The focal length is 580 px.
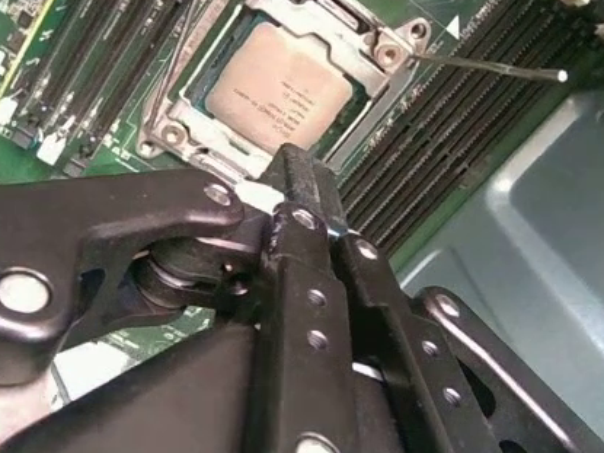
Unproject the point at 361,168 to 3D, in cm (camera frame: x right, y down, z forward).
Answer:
(2.4, -2.4, 23.5)

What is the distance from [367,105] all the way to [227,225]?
125mm

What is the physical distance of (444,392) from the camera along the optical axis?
0.284ft

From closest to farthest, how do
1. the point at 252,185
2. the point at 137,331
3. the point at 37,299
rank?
the point at 37,299
the point at 252,185
the point at 137,331

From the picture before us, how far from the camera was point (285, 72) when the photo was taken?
0.679 ft

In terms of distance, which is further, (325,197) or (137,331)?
(137,331)

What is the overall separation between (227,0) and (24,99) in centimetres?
8.2

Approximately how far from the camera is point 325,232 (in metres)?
0.129

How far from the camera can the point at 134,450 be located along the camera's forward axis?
60 mm

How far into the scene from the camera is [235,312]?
10.8cm

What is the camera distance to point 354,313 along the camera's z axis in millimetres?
110

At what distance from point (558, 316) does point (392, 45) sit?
10.6 centimetres

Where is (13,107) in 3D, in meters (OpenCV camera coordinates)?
(-0.102, -0.042, 0.195)

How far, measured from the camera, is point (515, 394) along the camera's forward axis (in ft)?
0.345

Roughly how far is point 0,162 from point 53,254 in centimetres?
17.4

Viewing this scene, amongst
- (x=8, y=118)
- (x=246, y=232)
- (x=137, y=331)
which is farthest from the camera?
(x=137, y=331)

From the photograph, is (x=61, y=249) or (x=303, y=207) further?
(x=303, y=207)

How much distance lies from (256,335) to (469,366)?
1.78 inches

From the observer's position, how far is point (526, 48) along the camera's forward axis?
8.55 inches

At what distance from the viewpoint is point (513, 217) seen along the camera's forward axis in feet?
0.743

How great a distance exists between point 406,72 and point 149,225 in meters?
0.151

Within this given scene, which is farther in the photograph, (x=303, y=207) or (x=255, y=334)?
(x=303, y=207)

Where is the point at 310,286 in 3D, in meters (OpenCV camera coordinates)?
(0.001, 0.010, 0.095)
